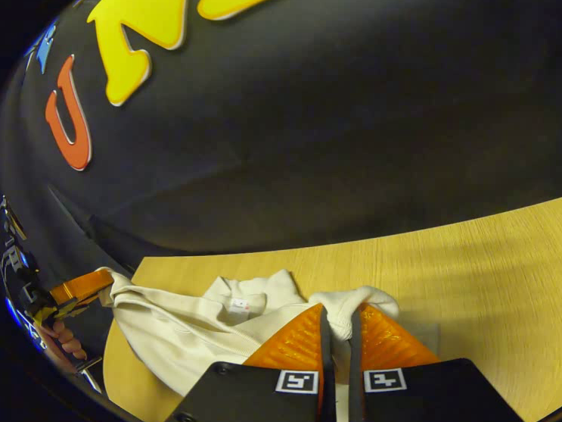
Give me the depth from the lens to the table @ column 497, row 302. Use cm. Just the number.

15.7

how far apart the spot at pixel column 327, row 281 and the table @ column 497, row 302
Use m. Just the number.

0.214

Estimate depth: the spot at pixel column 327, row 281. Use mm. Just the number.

307

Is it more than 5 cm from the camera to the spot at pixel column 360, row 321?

Yep

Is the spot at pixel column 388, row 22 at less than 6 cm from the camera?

Nope

